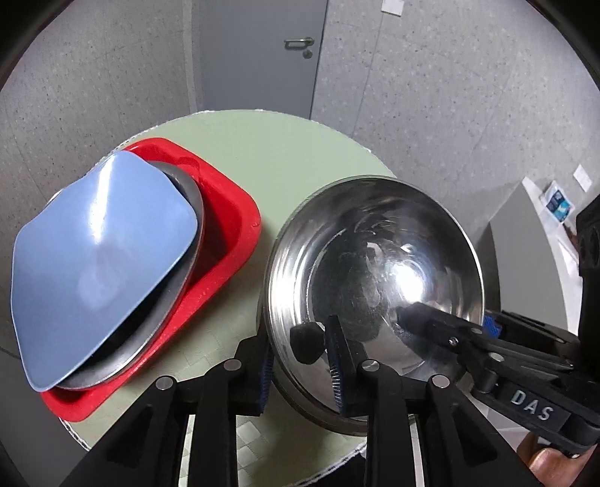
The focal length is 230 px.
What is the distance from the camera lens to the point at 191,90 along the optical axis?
3.393ft

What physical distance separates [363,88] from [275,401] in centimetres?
108.6

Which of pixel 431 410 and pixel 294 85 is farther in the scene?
pixel 294 85

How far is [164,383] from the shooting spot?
0.065 meters

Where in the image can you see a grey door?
(263,56)

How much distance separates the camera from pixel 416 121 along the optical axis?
0.779 m

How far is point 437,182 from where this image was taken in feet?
3.120

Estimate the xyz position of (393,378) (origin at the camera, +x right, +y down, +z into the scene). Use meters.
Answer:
(0.032, 0.042, 0.072)

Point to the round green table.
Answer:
(270,157)

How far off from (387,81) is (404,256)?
939 millimetres

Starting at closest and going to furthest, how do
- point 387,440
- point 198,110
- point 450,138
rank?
1. point 387,440
2. point 450,138
3. point 198,110

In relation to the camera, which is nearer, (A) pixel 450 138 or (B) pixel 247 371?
(B) pixel 247 371

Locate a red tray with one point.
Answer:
[225, 209]

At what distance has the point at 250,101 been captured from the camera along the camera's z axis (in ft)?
3.504

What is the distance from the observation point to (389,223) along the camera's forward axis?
0.169 metres

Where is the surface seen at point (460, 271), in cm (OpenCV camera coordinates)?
(12.9, 0.9, 16.1)

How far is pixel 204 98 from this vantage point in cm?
114.9

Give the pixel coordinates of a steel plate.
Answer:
(188,263)

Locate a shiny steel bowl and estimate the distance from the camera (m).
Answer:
[375,270], 0.176 m

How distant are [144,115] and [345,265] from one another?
1363 millimetres

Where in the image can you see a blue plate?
(101, 254)

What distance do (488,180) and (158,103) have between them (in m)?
1.754

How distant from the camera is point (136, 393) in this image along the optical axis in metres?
0.133
